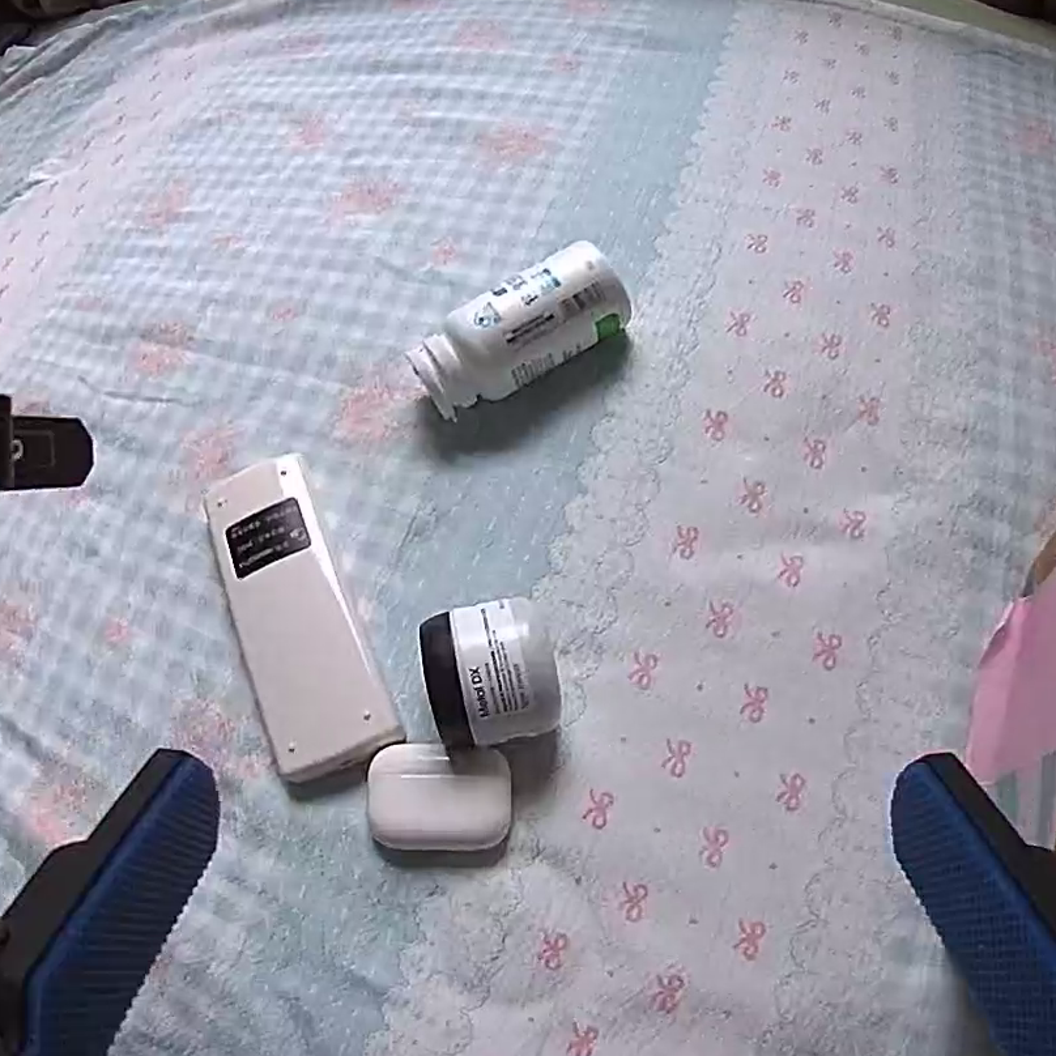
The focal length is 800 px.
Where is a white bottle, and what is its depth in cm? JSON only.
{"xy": [565, 303], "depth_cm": 36.9}
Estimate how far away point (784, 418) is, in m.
0.369
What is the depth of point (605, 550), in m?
0.358
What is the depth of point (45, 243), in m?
0.536
